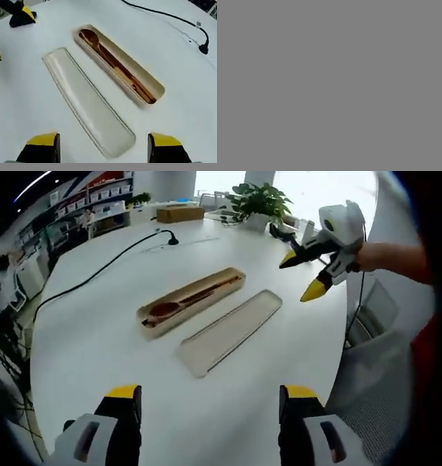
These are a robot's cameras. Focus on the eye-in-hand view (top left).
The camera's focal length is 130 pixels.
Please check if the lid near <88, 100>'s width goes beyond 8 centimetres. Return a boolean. False
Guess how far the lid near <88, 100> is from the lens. Approx. 21.8 centimetres.
